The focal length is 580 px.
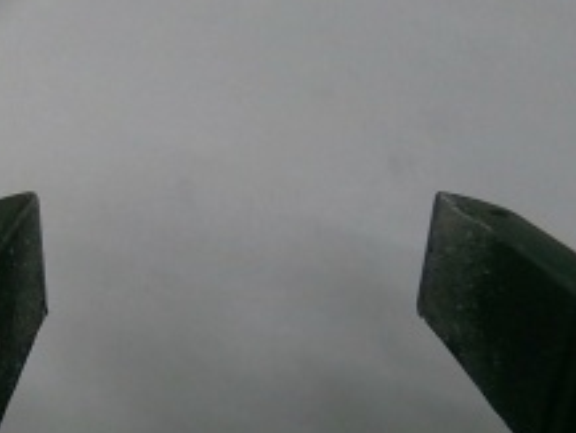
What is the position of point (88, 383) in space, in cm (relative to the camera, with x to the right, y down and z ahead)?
(-4.2, 3.6, 11.8)

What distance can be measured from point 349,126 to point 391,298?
0.171 feet

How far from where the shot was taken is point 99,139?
0.506 feet

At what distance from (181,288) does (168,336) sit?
1.2 centimetres

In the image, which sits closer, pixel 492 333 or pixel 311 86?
pixel 492 333

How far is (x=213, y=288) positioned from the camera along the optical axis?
13.3cm

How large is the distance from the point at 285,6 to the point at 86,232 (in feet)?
0.338

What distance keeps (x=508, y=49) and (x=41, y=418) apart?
0.546 ft

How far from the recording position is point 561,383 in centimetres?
7.5

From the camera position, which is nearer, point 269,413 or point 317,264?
point 269,413

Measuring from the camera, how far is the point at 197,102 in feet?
0.540

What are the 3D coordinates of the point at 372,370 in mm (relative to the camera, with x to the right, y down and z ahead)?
(17, 33, 127)

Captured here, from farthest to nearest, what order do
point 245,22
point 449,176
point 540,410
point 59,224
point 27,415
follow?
point 245,22 > point 449,176 > point 59,224 > point 27,415 > point 540,410

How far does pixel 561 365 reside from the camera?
75 millimetres

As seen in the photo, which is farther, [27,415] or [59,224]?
[59,224]

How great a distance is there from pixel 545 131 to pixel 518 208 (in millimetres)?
28

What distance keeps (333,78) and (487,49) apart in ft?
0.161

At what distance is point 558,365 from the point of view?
0.247 ft

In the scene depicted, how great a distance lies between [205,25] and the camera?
0.184m

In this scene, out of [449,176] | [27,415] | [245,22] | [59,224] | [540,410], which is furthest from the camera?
[245,22]

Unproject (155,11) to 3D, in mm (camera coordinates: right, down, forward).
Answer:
(-44, -68, 185)

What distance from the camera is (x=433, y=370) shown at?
129mm

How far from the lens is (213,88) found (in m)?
0.168
